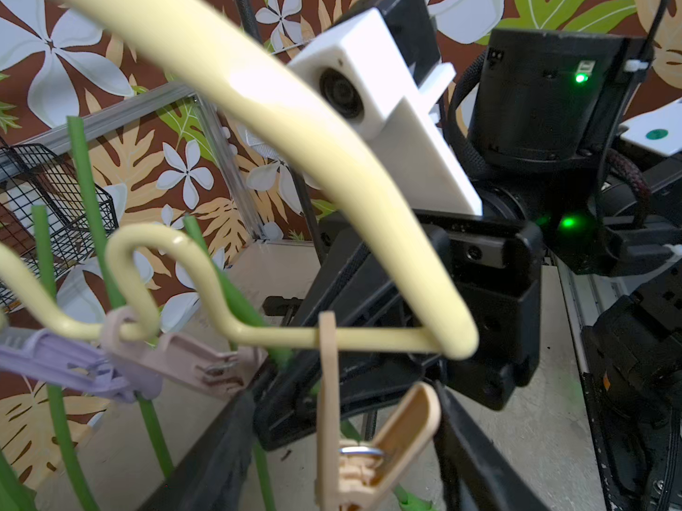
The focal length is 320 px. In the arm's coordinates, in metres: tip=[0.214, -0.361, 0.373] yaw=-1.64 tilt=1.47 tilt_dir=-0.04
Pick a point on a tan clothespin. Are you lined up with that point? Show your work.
Tan clothespin: at (361, 470)
Spot straight below the gripper: (347, 408)
Gap right in the image ≈ 0.004 m
Gap up in the image ≈ -0.015 m
Image right, in the arm's axes = (cos(yaw), sin(yaw)) = (cos(-1.64), sin(-1.64)) = (-0.069, -0.998)
Image up, in the arm's axes = (-sin(yaw), cos(yaw)) = (0.998, -0.069)
Move = gap right × image right + gap up × image up = 0.004 × (-0.069, -0.998) + (-0.015) × (0.998, -0.069) = (-0.015, -0.003) m
New position = tip + move = (0.214, -0.361) + (-0.015, -0.003) = (0.199, -0.364) m
Distance to move = √((-0.015)² + (-0.003)²) = 0.015 m
Lined up (within 0.02 m)? 0.015 < 0.02, so yes
